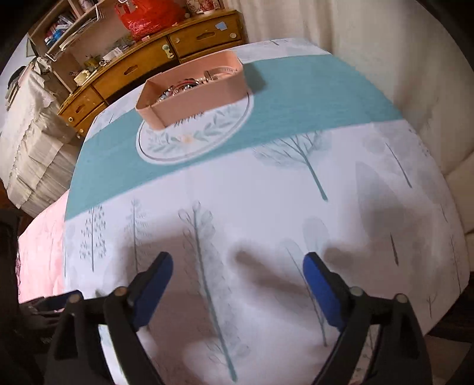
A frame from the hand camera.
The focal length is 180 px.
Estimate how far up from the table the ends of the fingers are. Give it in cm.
3
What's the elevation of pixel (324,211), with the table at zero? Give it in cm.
0
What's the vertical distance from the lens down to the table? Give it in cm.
16
